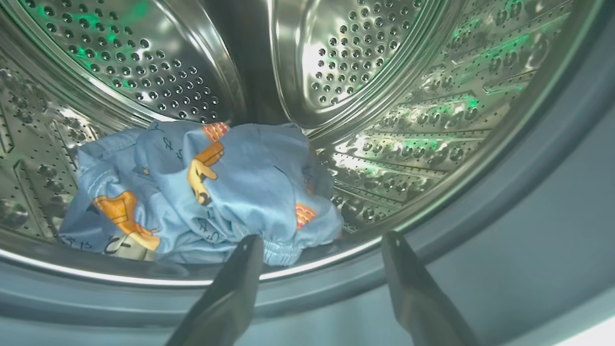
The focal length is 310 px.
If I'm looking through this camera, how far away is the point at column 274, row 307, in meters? About 0.173 meters from the camera.
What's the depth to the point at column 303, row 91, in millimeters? Its depth is about 401 millimeters.
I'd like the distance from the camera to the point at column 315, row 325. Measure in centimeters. The point at column 315, row 325 sits about 15.6 centimeters away.
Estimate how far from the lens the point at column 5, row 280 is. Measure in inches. About 6.1 inches.
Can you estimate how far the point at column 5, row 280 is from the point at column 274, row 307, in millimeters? approx 138 millimeters
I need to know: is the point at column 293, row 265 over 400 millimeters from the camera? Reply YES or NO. NO
